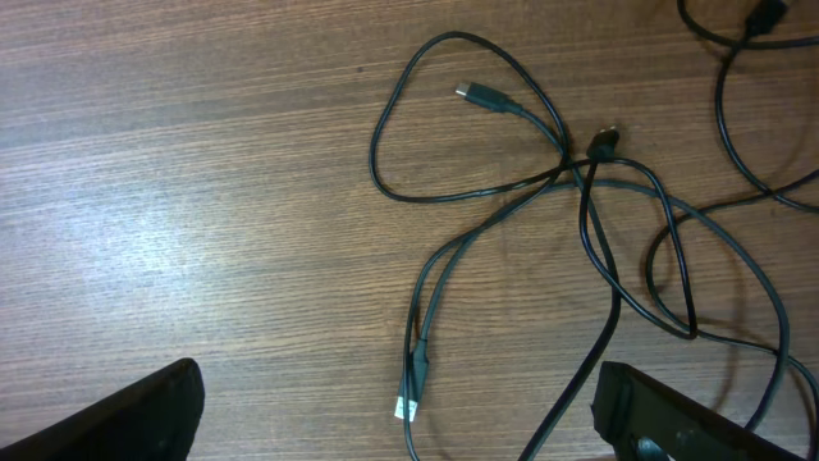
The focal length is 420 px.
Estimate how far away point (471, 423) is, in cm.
25.0
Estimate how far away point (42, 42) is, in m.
0.27
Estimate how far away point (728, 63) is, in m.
0.25
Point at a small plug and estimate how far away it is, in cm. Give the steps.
Pixel: (481, 95)
Endpoints: (457, 86), (521, 111)
Apparent size = √((521 − 457)² + (111 − 86)²) = 69 px
True size ≈ 4.2 cm
Depth = focal length × true size ÷ apparent size = 420 × 4.2 ÷ 69 = 25.6 cm
